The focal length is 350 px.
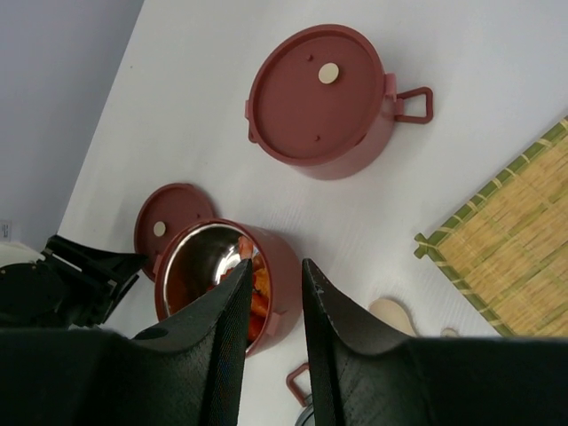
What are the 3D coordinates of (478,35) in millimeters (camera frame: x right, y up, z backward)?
(196, 182, -346)

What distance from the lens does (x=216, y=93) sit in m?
0.494

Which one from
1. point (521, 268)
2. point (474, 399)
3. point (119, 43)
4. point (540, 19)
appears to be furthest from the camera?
point (119, 43)

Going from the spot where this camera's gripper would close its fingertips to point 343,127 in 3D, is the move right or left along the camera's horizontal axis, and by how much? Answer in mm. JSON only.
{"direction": "right", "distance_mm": 61}

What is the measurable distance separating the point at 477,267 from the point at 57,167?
2.321 ft

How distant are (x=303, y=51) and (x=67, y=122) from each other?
0.504 meters

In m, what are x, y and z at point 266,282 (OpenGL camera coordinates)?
(-0.018, -0.071, -0.373)

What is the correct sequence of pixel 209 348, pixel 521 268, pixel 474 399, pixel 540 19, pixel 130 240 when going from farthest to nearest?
pixel 130 240
pixel 540 19
pixel 521 268
pixel 209 348
pixel 474 399

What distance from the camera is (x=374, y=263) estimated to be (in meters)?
0.364

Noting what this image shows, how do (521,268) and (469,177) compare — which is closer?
(521,268)

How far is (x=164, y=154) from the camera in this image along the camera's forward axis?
525 millimetres

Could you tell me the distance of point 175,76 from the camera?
1.767ft

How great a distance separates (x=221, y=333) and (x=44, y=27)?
2.282 feet

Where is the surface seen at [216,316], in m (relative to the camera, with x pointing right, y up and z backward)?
(-0.016, -0.024, -0.084)

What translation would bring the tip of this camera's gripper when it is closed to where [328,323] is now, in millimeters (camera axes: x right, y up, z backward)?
(14, -5, 68)

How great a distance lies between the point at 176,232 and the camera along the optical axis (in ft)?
1.605

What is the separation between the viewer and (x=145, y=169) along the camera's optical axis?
540mm

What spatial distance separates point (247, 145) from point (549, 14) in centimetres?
33.9

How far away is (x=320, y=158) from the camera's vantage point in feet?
1.091

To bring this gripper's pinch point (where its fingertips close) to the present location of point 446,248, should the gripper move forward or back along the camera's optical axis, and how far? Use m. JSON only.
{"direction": "forward", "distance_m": 0.170}

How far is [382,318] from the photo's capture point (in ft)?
1.132

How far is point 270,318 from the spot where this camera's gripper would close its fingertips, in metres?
0.175

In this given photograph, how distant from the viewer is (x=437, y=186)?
0.346m

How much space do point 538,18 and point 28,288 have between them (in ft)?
1.712

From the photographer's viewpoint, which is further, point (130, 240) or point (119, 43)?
point (119, 43)

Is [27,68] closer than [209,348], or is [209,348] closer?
[209,348]

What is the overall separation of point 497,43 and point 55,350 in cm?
42.5
